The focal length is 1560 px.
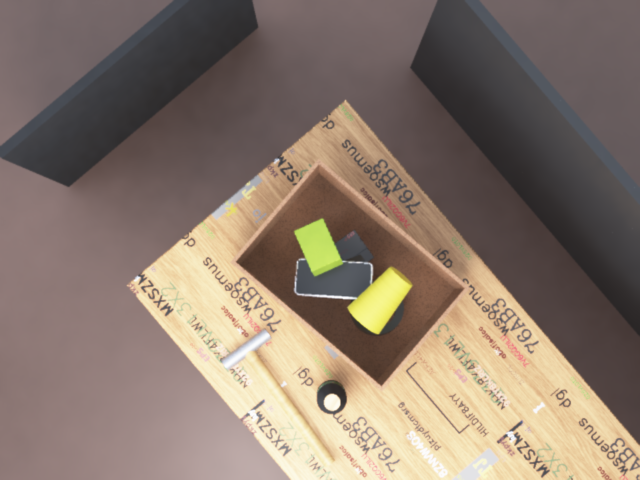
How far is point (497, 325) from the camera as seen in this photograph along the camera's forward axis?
3.190m

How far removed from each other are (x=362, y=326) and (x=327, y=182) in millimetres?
307

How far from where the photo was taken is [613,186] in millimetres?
2809

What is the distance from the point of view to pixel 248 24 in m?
3.699

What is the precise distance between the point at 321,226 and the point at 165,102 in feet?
2.979

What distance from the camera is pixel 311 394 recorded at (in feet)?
10.450

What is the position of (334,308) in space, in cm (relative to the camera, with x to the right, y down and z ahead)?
(3.0, 14.0, 318.8)

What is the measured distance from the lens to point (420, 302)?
10.462ft

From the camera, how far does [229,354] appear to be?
3.168m

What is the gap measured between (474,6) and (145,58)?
0.764 metres

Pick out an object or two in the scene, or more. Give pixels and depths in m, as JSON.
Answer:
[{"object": "block", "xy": [318, 247], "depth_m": 3.011}, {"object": "hammer", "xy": [277, 391], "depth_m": 3.160}]

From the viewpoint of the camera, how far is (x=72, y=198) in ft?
12.523

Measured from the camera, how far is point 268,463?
3795 millimetres

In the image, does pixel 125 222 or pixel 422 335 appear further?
pixel 125 222

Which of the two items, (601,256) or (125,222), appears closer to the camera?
(601,256)

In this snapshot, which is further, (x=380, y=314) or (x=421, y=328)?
(x=421, y=328)

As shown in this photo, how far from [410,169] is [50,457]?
44.23 inches

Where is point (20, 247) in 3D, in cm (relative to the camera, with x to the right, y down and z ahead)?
(-73.2, 1.8, 381.3)
